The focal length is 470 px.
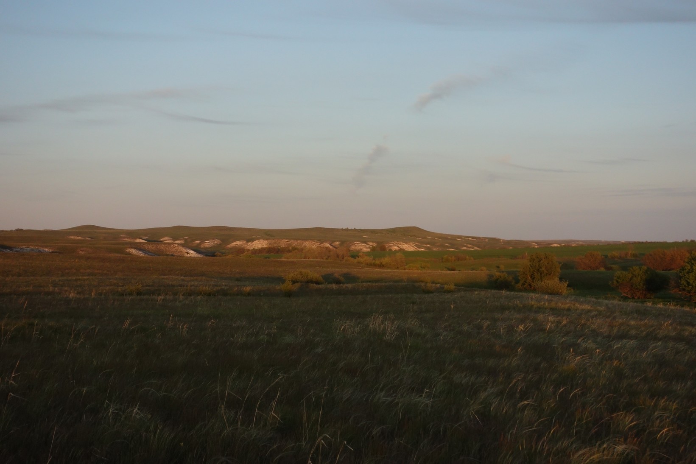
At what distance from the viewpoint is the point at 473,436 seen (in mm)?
3971

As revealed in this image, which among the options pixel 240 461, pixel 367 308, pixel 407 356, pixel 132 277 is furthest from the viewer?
pixel 132 277

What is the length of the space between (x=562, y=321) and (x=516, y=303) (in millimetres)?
5315

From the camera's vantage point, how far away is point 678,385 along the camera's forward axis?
5.80 metres

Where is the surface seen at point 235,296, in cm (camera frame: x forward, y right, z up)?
(1983, -480, -275)

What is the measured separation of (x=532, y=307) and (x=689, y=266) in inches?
1263

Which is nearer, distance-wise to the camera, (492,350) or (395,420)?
(395,420)

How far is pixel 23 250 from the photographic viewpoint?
200ft

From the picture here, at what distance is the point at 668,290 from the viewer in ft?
162

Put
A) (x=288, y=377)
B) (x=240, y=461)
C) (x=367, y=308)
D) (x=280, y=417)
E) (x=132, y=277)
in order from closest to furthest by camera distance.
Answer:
(x=240, y=461) → (x=280, y=417) → (x=288, y=377) → (x=367, y=308) → (x=132, y=277)

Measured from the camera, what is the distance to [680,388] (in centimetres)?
574

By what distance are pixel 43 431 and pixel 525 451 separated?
3.69m

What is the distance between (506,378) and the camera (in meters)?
5.88

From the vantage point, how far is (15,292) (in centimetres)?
1580

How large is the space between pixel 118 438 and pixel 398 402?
8.25ft

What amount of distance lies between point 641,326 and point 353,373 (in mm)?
9551

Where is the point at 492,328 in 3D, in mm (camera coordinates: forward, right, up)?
(10453, 3245, -2155)

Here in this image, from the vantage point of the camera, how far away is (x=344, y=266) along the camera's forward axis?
6519 cm

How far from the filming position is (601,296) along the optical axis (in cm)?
4412

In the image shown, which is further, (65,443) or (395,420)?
(395,420)

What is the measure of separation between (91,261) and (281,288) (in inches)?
1173

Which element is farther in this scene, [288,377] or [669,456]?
[288,377]

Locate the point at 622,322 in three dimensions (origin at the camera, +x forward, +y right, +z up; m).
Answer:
(12.34, 7.27, -2.40)
